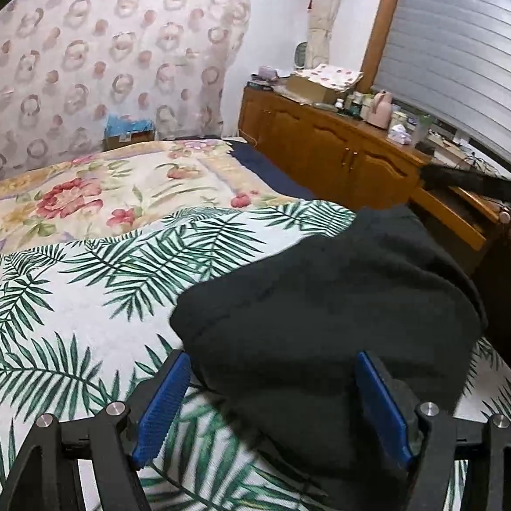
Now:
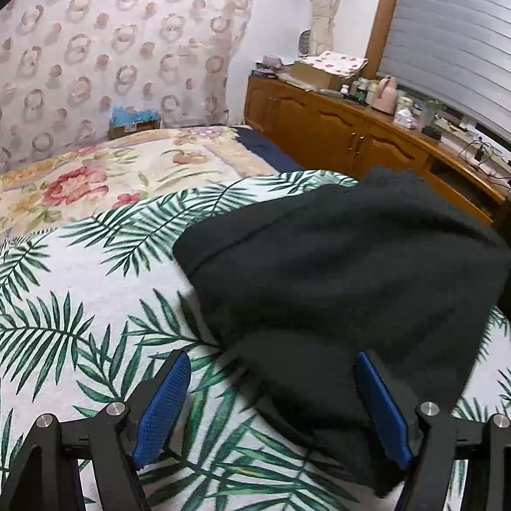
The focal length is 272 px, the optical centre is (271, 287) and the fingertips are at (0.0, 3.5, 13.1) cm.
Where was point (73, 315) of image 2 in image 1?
[80, 360]
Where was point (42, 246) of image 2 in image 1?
[43, 280]
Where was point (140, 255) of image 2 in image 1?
[142, 298]
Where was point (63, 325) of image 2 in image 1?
[71, 369]
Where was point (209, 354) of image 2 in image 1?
[214, 401]
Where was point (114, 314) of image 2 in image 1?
[121, 361]
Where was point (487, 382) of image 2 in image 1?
[472, 412]
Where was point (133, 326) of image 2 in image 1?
[140, 372]
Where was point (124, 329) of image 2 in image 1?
[132, 375]
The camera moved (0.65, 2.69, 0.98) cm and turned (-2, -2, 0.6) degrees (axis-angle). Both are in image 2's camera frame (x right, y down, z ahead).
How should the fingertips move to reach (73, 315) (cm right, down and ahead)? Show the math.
Same point in image 1: (80, 360)
Lens distortion: too large to triangulate
Estimated depth ≈ 14.4 cm
Right of the camera ≈ -13.2 cm
Down from the camera ≈ 1.8 cm
Offset = (right, down, depth) − fingertips = (-13.2, 1.8, 14.4) − (0.0, 3.5, 13.1) = (-13.2, -1.7, 1.3) cm
Between the fingers? no
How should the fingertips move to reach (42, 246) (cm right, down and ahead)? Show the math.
Same point in image 1: (43, 280)
Lens distortion: too large to triangulate
Estimated depth ≈ 17.8 cm
Right of the camera ≈ -20.8 cm
Down from the camera ≈ -3.8 cm
Offset = (right, down, depth) − fingertips = (-20.8, -3.8, 17.8) − (0.0, 3.5, 13.1) = (-20.8, -7.3, 4.7) cm
Between the fingers? no
